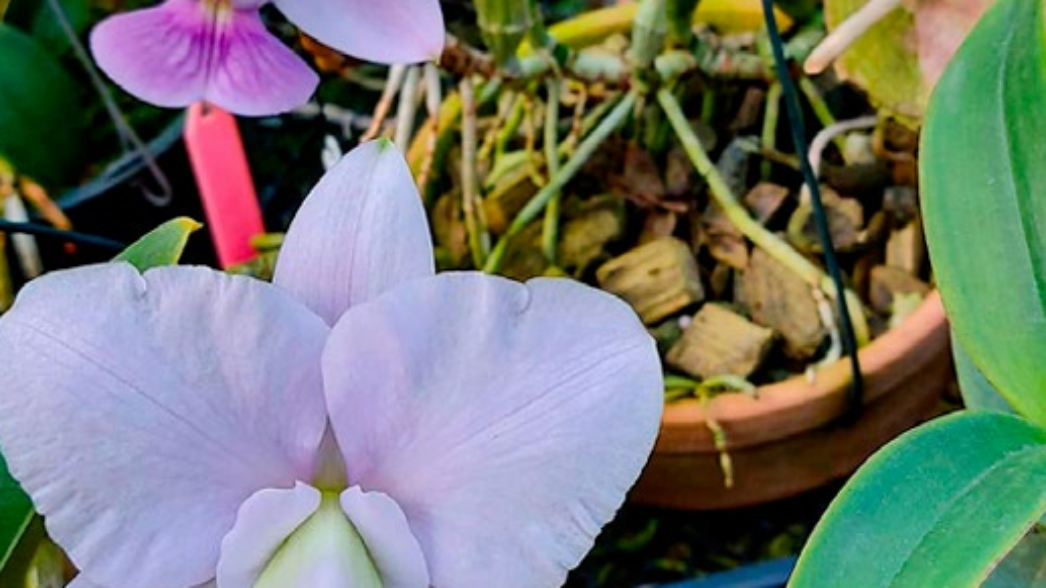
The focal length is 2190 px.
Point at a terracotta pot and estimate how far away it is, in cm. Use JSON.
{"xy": [796, 407], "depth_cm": 48.9}
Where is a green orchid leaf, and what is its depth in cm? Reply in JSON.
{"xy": [1026, 221], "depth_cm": 39.5}
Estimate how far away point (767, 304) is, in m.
0.516
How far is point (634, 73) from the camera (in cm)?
53.7
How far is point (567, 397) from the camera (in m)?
0.347
